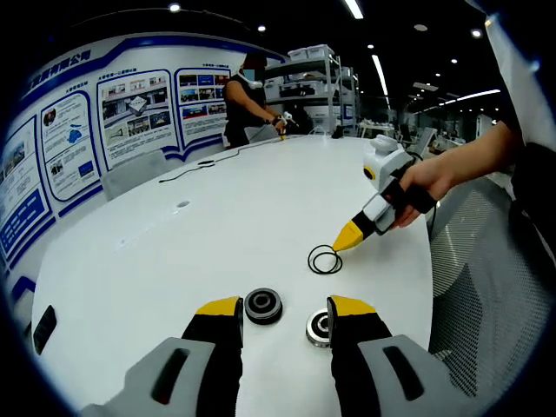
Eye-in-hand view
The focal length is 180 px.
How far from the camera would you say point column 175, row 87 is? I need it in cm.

157.1

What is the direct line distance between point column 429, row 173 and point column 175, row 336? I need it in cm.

38.9

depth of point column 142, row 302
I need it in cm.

19.2

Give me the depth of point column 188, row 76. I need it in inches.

64.3

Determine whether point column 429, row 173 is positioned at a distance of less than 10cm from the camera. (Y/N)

N

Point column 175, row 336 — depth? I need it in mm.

156

